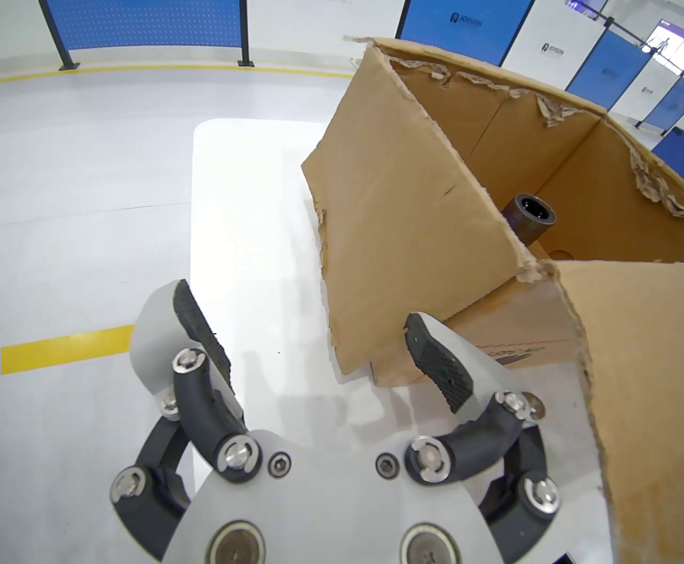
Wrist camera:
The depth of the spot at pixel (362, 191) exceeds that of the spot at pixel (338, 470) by 126 mm.
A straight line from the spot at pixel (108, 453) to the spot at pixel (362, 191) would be 948 mm long.
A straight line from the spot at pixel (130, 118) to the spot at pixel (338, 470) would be 2172 mm long.
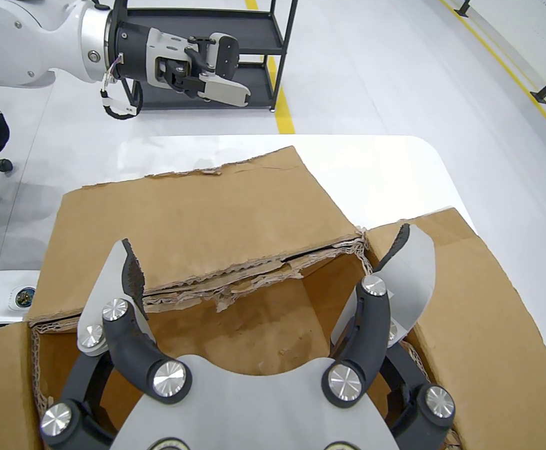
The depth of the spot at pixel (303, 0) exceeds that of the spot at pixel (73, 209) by 1713 mm.
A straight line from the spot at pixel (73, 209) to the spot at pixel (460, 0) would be 4048 mm long.
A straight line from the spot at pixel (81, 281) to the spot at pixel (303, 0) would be 2646 mm long.
